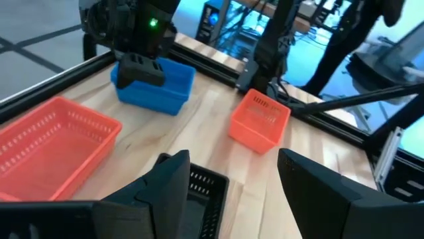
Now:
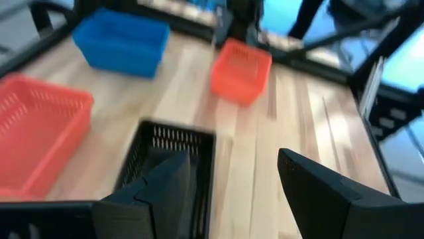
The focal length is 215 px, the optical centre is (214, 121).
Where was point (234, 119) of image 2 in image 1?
[247, 166]
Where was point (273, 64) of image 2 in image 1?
[291, 117]
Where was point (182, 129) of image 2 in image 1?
[196, 166]
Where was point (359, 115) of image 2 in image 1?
[373, 179]
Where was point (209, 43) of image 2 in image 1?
[232, 88]
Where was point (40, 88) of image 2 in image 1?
[78, 111]
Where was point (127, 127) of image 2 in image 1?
[145, 158]
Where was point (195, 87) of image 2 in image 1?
[213, 129]
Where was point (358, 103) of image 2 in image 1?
[372, 168]
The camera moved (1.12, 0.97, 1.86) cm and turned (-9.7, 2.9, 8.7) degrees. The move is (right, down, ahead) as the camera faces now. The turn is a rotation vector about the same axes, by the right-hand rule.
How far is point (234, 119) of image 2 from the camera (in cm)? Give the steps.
Same point in image 1: (247, 166)
Lens distortion: small
With the camera's turn undone = (247, 166) rotated by (9.7, -2.9, -8.7) degrees = (239, 124)
Shift in x = 239 - 234 = 5 px, too small to triangulate
Estimated depth: about 43.3 cm
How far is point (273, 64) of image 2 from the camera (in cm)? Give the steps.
Same point in image 1: (291, 117)
Lens distortion: small
With the camera's turn undone = (291, 117) rotated by (9.7, -2.9, -8.7) degrees = (276, 70)
Shift in y = 70 - 64 = 6 px, too small to triangulate
Estimated depth: about 60.7 cm
